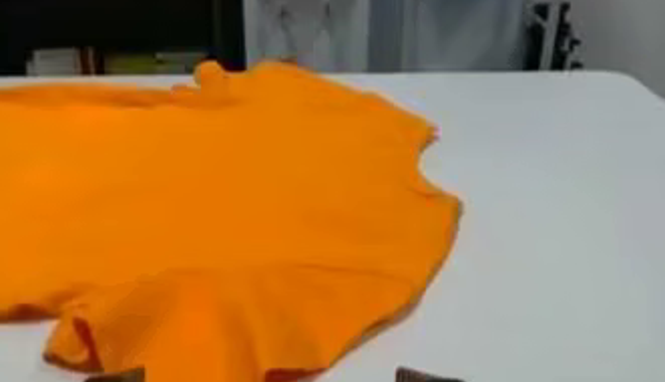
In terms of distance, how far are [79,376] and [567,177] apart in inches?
14.99

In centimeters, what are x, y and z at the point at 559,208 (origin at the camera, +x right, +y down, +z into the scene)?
(15.3, 1.2, 47.5)

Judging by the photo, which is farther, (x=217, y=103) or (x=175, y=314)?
(x=217, y=103)

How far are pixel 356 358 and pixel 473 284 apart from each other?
0.096 meters

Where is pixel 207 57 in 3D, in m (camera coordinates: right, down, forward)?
(-0.371, -0.392, 1.928)

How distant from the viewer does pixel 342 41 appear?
5.401 ft

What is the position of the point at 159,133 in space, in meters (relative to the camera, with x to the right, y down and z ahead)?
(-0.159, -0.052, 0.592)

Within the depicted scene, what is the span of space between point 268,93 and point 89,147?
20.6 centimetres

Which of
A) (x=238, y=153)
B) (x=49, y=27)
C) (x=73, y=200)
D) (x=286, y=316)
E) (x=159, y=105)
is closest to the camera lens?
(x=286, y=316)

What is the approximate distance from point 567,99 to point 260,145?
32.0 centimetres

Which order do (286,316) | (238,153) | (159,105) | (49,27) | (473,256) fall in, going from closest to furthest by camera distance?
(286,316), (473,256), (238,153), (159,105), (49,27)

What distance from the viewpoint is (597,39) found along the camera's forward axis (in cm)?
202.0

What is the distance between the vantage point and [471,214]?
46.7 cm

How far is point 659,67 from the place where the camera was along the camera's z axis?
2.056 m

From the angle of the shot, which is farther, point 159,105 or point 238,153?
point 159,105

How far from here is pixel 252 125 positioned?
0.611 m

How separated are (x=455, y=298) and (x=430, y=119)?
0.296m

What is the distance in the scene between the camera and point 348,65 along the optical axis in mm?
1678

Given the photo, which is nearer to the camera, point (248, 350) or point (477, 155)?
point (248, 350)

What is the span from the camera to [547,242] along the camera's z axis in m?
0.433

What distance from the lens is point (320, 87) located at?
2.304ft

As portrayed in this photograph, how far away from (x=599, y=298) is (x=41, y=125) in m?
0.501

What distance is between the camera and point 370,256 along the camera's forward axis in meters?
0.403
